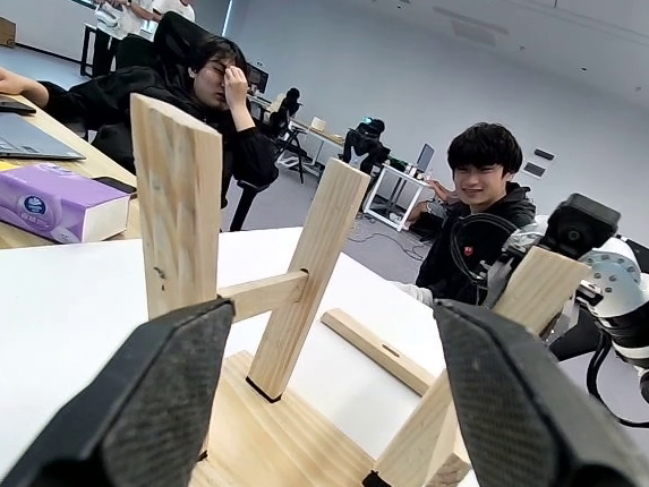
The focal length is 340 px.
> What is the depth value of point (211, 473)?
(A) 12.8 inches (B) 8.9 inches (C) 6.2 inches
(B)
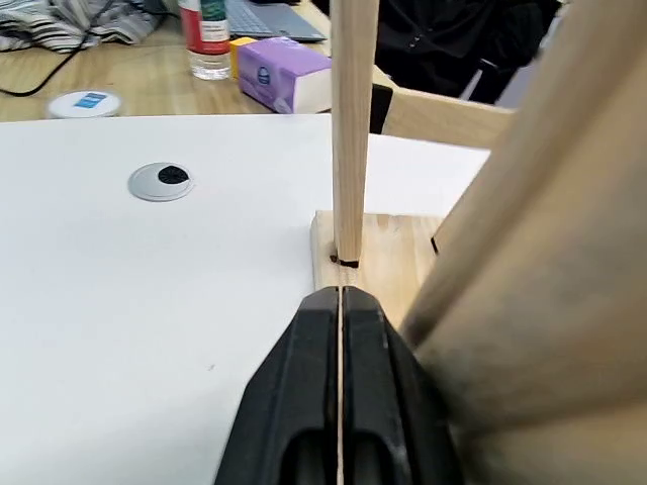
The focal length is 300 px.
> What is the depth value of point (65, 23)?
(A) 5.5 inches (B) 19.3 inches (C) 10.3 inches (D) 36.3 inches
(B)
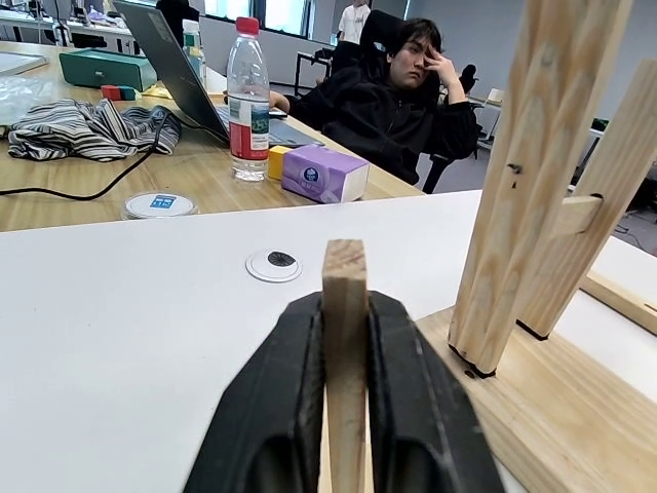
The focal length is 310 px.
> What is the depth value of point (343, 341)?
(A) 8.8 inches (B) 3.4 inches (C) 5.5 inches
(B)
